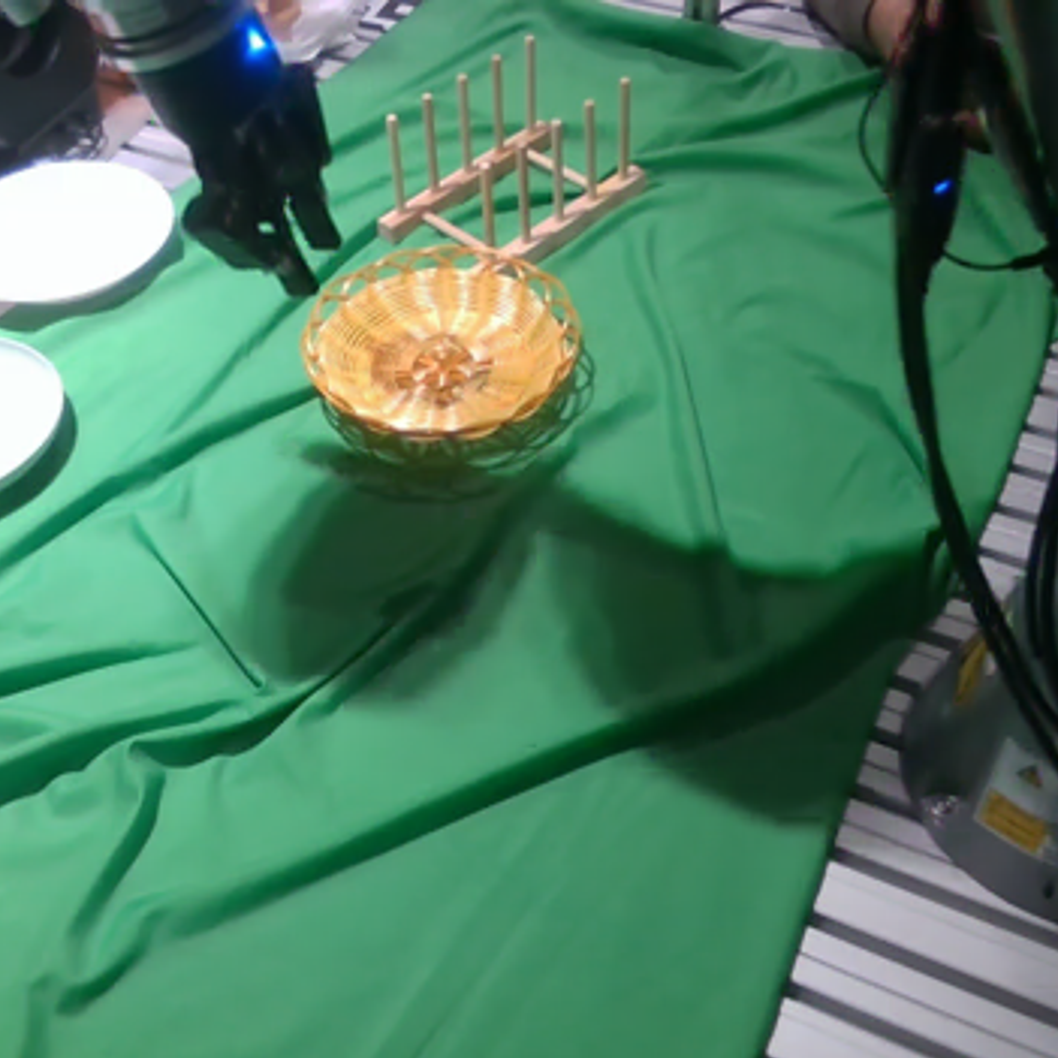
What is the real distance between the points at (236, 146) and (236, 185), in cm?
2.1
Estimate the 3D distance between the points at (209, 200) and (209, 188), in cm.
0.8
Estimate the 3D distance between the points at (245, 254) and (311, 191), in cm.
7.1
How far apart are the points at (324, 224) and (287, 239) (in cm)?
5.5
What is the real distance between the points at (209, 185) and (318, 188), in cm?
9.4
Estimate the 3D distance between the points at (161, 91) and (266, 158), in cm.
6.9
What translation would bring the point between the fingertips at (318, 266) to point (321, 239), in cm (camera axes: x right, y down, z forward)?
0.1, -1.9, 0.9
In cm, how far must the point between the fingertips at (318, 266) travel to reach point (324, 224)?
2.6
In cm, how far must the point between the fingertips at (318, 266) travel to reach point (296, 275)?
3.4
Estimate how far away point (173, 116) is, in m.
0.728
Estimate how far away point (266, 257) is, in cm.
77.9
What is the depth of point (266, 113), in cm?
77.2
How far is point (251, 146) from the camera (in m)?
0.757
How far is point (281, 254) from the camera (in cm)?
80.2
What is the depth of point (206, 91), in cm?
71.3
